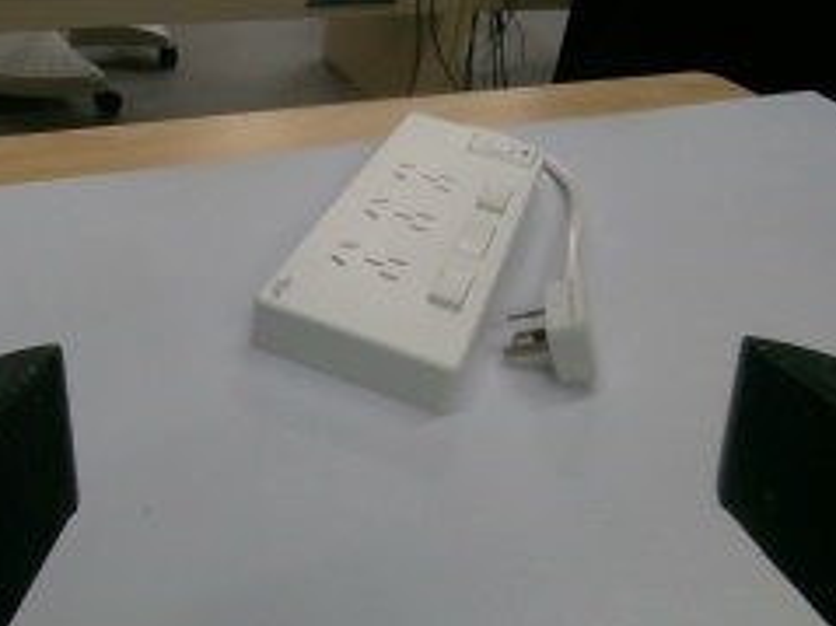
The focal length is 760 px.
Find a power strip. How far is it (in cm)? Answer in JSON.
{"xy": [400, 257], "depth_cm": 33.8}
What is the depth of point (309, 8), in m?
1.556
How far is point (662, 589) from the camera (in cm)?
25.2
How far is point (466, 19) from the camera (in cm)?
171.6
